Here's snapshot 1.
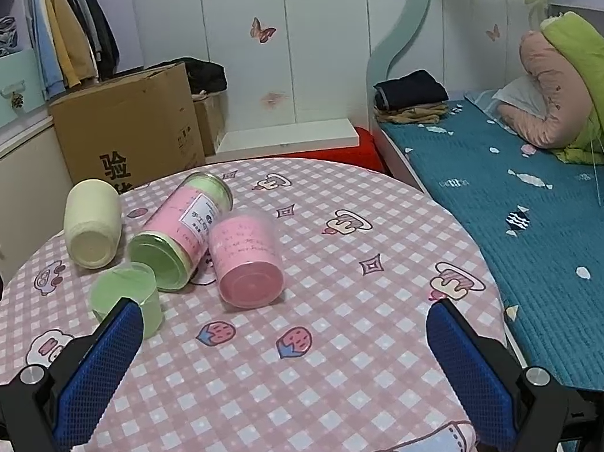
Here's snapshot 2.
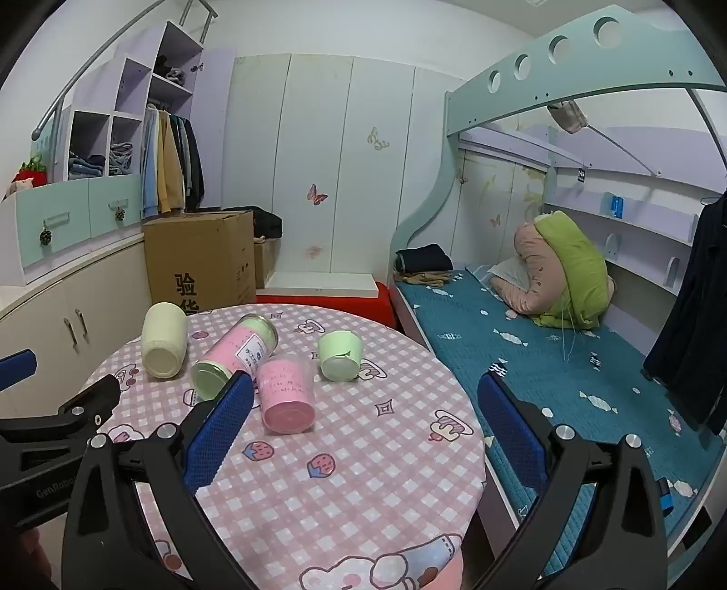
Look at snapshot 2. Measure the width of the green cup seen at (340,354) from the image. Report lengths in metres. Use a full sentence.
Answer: The span of the green cup seen at (340,354) from edge to edge is 0.055 meters.
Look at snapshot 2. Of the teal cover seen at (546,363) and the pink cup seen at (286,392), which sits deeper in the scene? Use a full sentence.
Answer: Of the pair the teal cover seen at (546,363) and the pink cup seen at (286,392), the one farther out is the teal cover.
